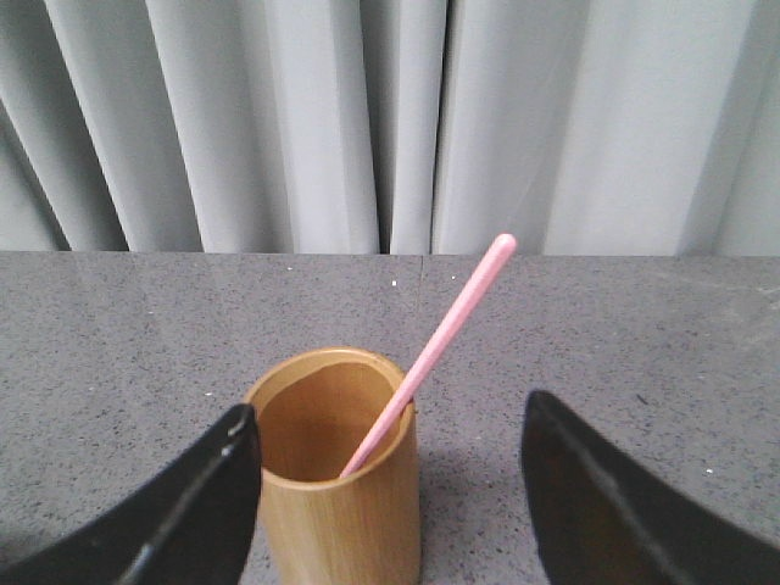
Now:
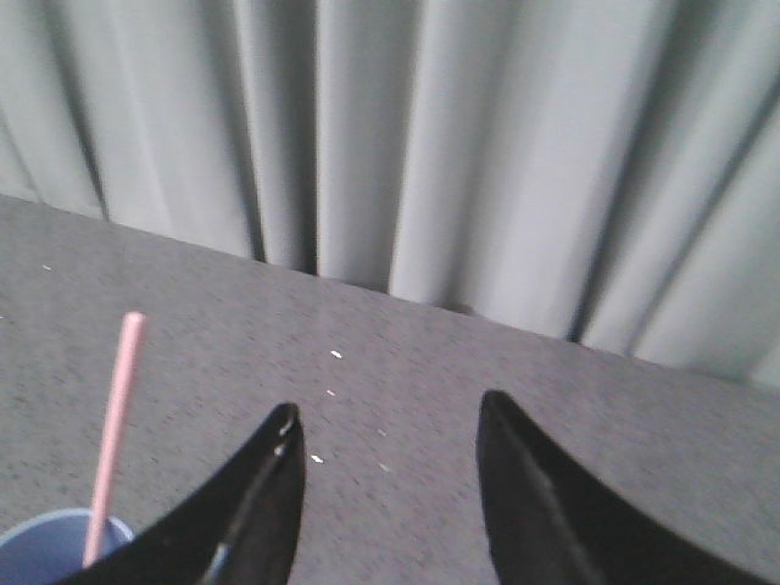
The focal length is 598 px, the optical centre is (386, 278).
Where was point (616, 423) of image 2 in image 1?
[415, 306]
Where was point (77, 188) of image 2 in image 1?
out of view
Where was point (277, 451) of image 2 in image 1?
on the gripper
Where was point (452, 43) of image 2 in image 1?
out of view
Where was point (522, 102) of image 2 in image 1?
[267, 34]
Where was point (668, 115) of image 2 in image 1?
[389, 20]
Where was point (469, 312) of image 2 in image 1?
[286, 253]
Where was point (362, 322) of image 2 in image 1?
[174, 279]
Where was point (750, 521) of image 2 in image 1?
[529, 351]
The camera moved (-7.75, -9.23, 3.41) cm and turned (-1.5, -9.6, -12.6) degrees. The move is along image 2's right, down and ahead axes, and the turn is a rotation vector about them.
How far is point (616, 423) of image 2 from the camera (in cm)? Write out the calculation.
In image 1: (415, 306)
Lens distortion: small
Without the rotation = (415, 306) rotated by (1.5, 9.6, 12.6) degrees = (511, 308)
Shift in y = 308 - 423 = -115 px
Pixels from centre = 308 - 278 = 30 px
Depth = (focal length × move down - pixels from centre × move ahead) / shift = (598 × (-9.23) - 30 × 3.41) / (-115) = (-5519.54 - 102.3) / (-115) = -5621.84 / (-115) = 48.9 cm
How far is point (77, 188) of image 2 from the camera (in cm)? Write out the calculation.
In image 1: out of view, so can't triangulate
Estimated depth ≈ 69.4 cm
